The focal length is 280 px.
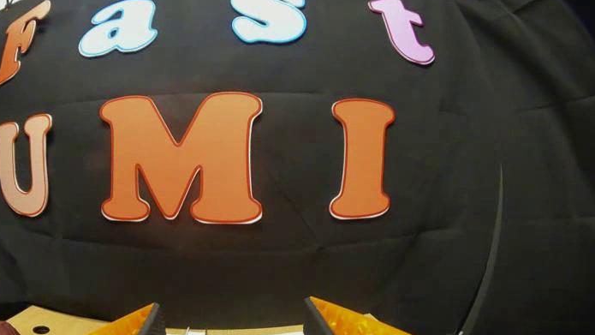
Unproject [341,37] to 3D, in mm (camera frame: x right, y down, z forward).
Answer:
(136, -379, 647)

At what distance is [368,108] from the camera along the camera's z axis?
0.64 metres

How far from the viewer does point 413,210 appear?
68.9 centimetres

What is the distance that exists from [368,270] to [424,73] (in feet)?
2.06

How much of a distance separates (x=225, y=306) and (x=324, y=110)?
1.940ft

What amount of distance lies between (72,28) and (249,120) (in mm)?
636

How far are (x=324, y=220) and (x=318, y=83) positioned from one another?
356mm

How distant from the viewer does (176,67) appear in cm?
56.1

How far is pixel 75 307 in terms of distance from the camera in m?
0.51

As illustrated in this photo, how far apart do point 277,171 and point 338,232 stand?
221 millimetres

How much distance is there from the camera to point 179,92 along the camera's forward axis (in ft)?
1.83

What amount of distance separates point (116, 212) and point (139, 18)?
1.927 feet

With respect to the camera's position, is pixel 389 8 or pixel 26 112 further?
pixel 389 8

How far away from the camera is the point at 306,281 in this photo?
64.6cm

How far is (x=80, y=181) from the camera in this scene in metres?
0.50

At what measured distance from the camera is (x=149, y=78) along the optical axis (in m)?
0.55

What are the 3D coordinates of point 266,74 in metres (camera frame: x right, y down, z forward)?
(-0.060, -0.241, 0.600)

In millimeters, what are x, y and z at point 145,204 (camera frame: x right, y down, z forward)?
(-323, 90, 528)

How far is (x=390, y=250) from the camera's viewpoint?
0.69 meters

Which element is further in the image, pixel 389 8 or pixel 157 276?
pixel 389 8

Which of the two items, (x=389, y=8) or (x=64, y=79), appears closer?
(x=64, y=79)
